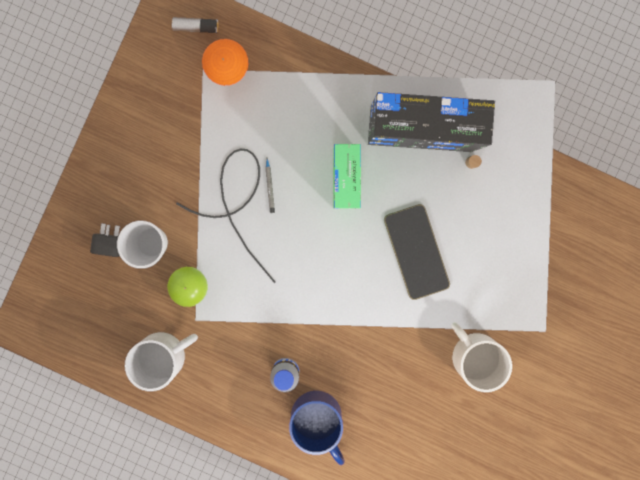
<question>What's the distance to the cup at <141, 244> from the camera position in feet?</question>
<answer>5.8</answer>
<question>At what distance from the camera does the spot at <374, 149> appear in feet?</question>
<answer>5.8</answer>
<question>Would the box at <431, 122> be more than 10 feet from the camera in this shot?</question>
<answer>No</answer>
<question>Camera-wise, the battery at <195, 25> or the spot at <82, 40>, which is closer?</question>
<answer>battery at <195, 25></answer>
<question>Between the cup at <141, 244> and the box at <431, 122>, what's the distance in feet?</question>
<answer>1.7</answer>
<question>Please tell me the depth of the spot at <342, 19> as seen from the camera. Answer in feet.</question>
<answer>7.9</answer>
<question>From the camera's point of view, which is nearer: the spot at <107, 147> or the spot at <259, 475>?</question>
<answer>spot at <107, 147></answer>
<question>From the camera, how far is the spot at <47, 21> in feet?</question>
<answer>7.9</answer>
